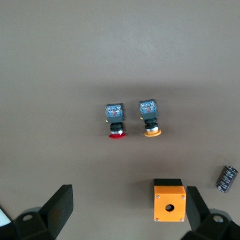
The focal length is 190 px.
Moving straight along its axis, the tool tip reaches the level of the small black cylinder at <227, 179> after 0.298m.
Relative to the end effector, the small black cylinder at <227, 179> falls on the right.
